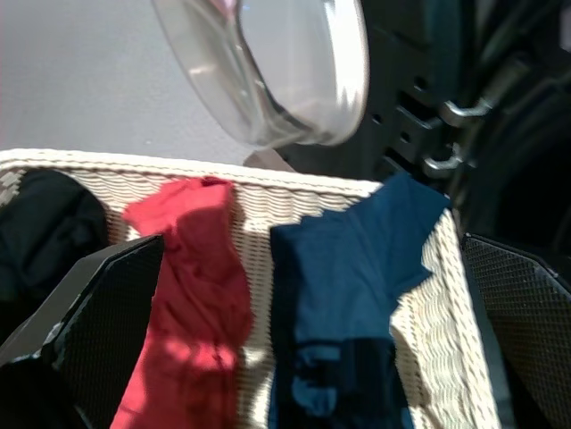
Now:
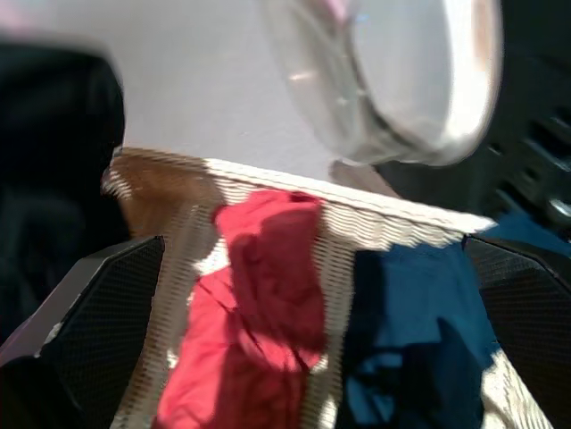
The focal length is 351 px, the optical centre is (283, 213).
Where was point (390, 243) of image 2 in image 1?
[300, 217]
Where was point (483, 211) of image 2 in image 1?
[375, 177]
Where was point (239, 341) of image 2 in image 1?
[166, 326]
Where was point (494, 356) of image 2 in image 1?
[399, 299]
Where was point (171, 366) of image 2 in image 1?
hidden
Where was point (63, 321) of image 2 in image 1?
on the gripper
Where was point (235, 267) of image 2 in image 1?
hidden
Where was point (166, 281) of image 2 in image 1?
hidden
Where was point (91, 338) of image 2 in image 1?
on the gripper
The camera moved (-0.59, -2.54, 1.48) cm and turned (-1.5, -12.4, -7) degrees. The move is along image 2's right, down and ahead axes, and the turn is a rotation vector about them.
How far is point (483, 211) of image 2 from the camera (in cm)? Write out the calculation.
Match in image 1: (375, 177)
Lens distortion: small
Corrected for the turn = (375, 177) rotated by (1.5, 12.4, 7) degrees = (468, 182)
Parallax in y = 182 - 211 = -29 px
Pixels from centre = 182 - 213 = -31 px
Depth = (focal length * move down - pixels from centre * move ahead) / parallax = (351 * (-2.54) - (-31) * 1.48) / (-29) = (-891.54 - (-45.88)) / (-29) = -845.66 / (-29) = 29.2 cm
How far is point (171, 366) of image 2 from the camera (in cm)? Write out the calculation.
Match in image 1: hidden, so can't triangulate
Depth by eye: about 29.7 cm
